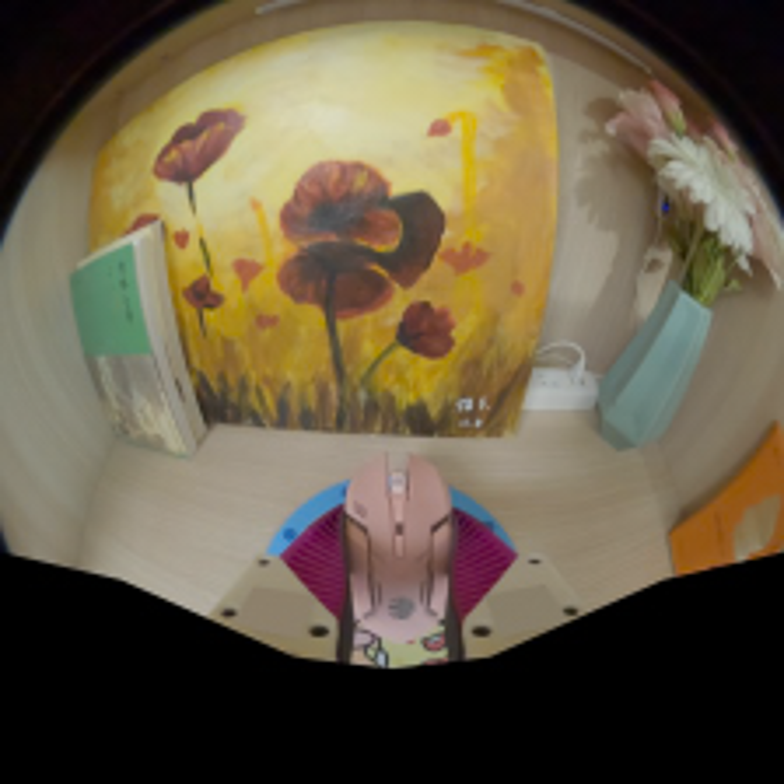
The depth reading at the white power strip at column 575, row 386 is 31.8 centimeters.
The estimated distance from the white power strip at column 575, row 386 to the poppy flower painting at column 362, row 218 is 29.4 centimeters.
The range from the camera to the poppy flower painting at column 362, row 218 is 18.9 centimeters.
